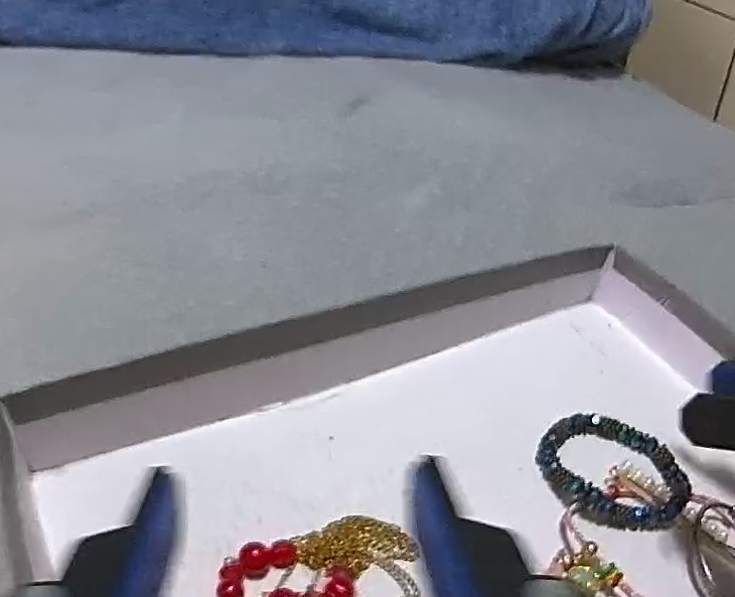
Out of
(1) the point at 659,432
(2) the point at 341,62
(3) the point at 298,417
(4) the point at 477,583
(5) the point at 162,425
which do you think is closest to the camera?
(4) the point at 477,583

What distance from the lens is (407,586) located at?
175 mm

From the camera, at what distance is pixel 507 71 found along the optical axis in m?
0.860

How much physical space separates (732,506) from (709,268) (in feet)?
0.835

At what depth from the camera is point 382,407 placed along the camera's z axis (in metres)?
0.236

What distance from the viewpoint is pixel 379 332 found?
0.240m

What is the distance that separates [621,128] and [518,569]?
722 mm

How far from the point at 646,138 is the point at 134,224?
61.3 centimetres

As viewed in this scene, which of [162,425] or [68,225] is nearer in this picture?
[162,425]

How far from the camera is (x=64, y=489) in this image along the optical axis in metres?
0.177

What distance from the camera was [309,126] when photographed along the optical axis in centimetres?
49.4

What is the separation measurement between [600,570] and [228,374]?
0.143 m

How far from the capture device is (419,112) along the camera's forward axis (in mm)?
577

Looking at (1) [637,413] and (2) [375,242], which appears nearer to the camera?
(1) [637,413]

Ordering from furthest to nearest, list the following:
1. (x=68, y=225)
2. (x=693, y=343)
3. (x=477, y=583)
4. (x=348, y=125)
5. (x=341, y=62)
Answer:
1. (x=341, y=62)
2. (x=348, y=125)
3. (x=68, y=225)
4. (x=693, y=343)
5. (x=477, y=583)

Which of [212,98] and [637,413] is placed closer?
[637,413]

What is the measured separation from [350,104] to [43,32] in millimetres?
440

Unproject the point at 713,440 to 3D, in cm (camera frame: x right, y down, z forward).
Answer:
(12.0, 4.6, 18.5)

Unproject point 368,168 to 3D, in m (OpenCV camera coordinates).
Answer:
(0.001, -0.093, 0.440)

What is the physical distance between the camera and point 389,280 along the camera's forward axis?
32.1 centimetres

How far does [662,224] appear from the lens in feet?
1.531

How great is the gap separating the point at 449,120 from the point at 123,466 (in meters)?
0.472

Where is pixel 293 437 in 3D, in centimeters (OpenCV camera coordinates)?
(-2.6, 4.9, 21.6)
